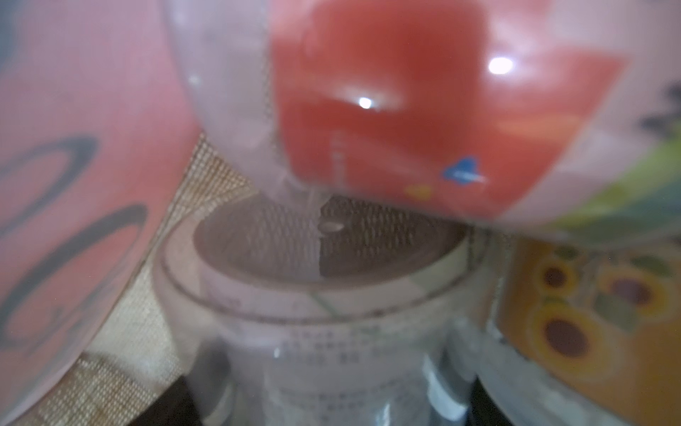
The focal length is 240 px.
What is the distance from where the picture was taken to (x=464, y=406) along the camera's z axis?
2.59 inches

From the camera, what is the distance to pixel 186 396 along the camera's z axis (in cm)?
6.4

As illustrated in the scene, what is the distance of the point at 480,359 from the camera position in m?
0.10

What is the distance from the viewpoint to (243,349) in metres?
0.07

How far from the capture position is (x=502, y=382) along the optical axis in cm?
9.8

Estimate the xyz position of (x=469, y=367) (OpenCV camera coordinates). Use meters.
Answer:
(0.039, 0.044, 0.072)

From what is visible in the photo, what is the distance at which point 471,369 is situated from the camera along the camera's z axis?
0.234ft

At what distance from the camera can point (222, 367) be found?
77 millimetres

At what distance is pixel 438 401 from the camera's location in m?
0.07

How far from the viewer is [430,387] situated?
64 mm
